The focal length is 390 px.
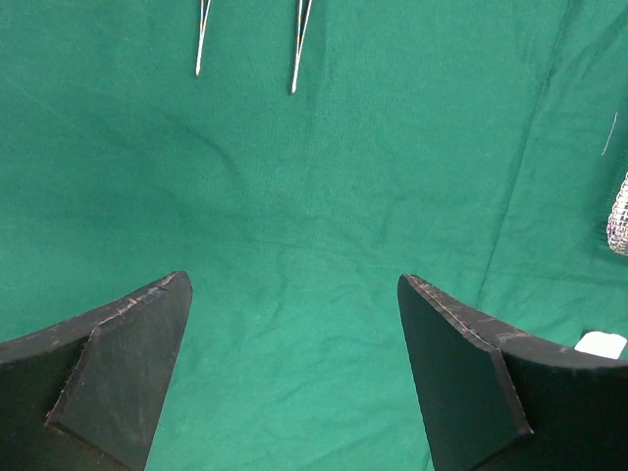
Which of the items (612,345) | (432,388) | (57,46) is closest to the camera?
(432,388)

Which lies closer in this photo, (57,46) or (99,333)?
(99,333)

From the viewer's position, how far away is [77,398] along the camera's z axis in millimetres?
79

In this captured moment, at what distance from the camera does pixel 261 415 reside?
1.102 feet

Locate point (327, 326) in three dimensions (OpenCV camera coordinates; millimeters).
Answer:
(17, 74, 326)

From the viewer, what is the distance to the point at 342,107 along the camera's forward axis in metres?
0.282

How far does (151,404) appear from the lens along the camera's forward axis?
0.115m

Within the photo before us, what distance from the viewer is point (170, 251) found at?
283 millimetres

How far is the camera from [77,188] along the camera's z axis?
25.9 cm

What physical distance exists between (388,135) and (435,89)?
0.050 m

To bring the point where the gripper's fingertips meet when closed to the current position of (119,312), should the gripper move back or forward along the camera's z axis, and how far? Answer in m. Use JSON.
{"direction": "back", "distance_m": 0.049}

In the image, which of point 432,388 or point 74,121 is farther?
point 74,121

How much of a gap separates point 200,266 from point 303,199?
9.3cm

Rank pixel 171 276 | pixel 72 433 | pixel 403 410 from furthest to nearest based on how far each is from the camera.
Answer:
pixel 403 410 → pixel 171 276 → pixel 72 433

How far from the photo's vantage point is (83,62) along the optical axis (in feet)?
0.790

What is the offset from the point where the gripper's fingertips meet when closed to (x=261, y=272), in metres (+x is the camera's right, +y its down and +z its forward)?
(-0.030, 0.009, 0.152)

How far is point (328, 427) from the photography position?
13.95 inches

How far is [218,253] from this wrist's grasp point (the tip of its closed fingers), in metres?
0.154

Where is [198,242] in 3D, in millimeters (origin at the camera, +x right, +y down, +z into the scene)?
(-80, 3, 286)

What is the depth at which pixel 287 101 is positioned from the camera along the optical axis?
0.896 ft

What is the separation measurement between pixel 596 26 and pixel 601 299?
0.832 ft

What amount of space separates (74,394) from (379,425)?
34.4 centimetres

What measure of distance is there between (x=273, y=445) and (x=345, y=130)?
0.281 m

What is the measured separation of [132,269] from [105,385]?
20.8cm

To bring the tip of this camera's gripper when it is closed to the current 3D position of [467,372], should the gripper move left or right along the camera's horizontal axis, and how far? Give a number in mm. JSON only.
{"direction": "right", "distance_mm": 42}

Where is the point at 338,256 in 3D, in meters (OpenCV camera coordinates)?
(0.025, 0.014, 0.312)

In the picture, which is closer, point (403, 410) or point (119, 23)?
point (119, 23)
